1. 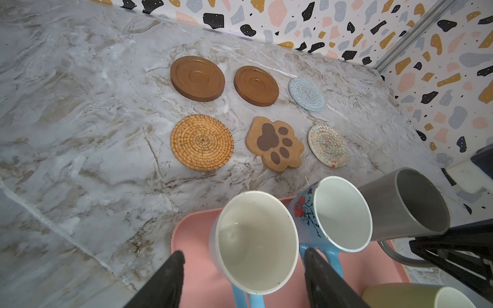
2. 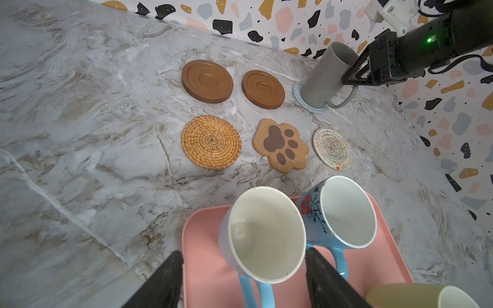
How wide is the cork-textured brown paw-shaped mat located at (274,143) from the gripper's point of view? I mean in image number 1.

I'd say 124 mm.

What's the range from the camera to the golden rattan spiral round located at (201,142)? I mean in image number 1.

The depth is 296 mm.

